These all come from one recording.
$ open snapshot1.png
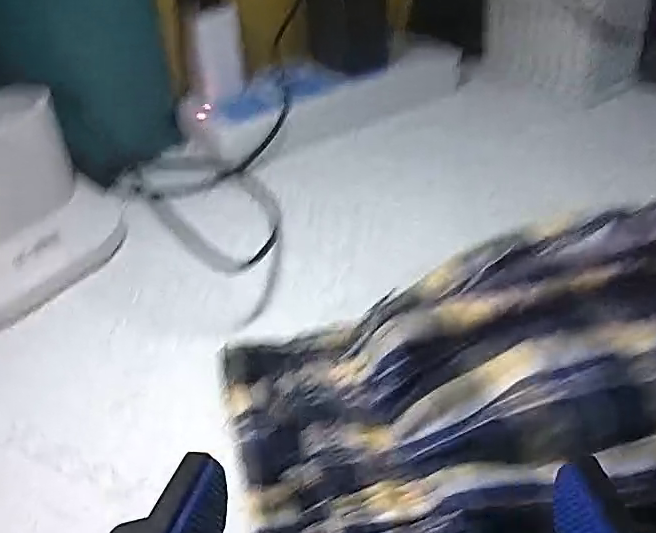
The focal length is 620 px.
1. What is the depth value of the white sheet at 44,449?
0.207 m
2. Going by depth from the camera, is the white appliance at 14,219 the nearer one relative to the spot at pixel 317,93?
yes
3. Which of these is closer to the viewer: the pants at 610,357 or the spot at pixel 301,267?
the pants at 610,357
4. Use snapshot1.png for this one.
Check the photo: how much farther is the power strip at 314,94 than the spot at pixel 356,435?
0.160 m
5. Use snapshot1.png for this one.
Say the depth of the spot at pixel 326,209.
0.311 m
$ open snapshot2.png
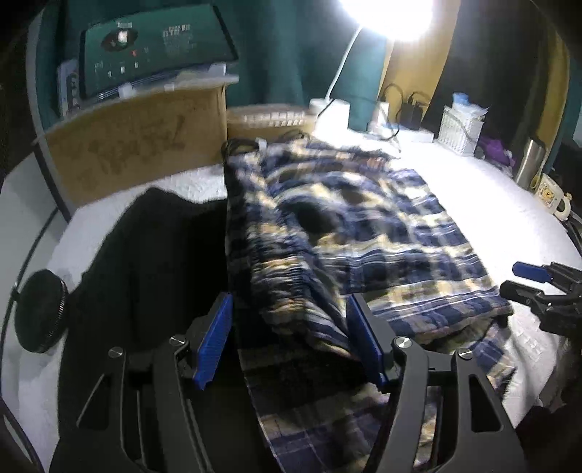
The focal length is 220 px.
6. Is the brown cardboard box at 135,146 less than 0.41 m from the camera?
yes
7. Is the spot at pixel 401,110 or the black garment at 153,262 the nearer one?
the black garment at 153,262
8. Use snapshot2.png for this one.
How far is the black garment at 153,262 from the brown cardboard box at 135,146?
0.173 m
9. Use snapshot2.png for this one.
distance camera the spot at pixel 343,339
0.099 m
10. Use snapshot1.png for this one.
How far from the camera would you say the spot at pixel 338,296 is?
0.262 m
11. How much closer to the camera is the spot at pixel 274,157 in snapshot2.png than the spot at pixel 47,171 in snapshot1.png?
0.097 m
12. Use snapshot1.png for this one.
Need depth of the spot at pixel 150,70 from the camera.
0.317 m
